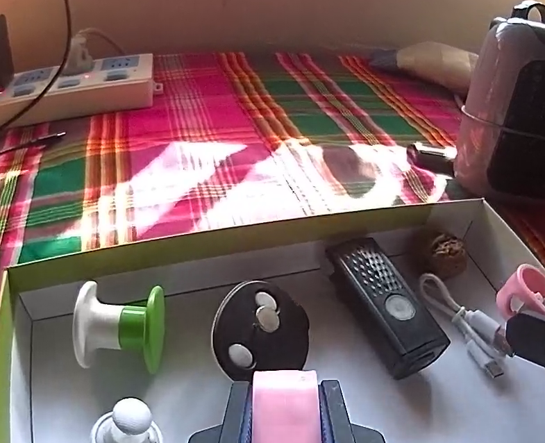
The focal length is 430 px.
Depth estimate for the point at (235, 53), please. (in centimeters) 45.7 cm or so.
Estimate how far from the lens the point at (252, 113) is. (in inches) It's roughly 13.6 in from the lens.
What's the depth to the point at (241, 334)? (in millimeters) About 153 mm from the camera.
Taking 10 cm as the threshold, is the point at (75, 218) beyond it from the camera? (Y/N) Y
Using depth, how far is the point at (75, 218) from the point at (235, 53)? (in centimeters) It's about 30.4 cm.
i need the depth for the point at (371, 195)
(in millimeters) Looks like 271 mm.
